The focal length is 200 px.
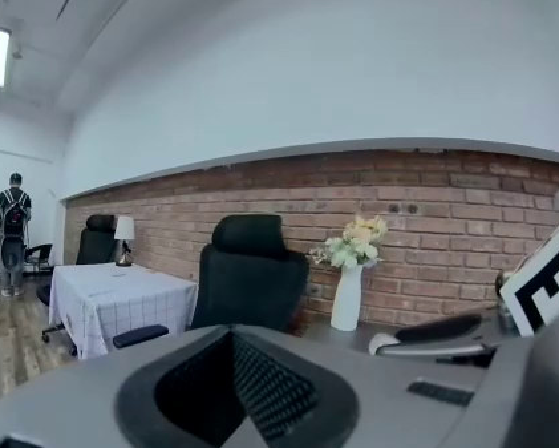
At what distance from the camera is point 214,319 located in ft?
2.625

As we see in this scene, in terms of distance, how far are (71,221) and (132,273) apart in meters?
2.405

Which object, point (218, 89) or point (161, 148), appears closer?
point (218, 89)

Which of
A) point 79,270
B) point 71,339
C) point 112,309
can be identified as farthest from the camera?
point 71,339

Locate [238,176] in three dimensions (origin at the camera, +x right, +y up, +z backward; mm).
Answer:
(-210, 254, -1025)

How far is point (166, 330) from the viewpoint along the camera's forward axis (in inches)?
26.97

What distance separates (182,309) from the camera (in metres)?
0.911

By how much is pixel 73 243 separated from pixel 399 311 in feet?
11.535

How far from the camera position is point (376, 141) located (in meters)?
0.708

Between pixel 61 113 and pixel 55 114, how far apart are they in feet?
0.414

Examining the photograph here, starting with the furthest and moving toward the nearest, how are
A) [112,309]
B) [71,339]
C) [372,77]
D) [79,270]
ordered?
1. [71,339]
2. [79,270]
3. [372,77]
4. [112,309]

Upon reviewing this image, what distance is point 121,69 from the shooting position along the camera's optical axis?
58.01 inches

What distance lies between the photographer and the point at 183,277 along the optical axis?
1089 millimetres

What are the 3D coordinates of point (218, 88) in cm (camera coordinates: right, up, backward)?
(-29.6, 74.6, -94.0)

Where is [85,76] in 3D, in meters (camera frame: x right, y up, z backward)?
(-2.383, 2.048, -1.497)

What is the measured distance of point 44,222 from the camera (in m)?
1.831

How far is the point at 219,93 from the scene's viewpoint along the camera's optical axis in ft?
3.063

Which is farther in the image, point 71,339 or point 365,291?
point 71,339

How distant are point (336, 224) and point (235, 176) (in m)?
0.559

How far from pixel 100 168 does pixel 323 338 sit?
221.8 centimetres

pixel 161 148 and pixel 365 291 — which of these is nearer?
pixel 365 291

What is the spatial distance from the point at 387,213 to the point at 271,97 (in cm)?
68.5

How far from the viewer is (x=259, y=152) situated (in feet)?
2.803
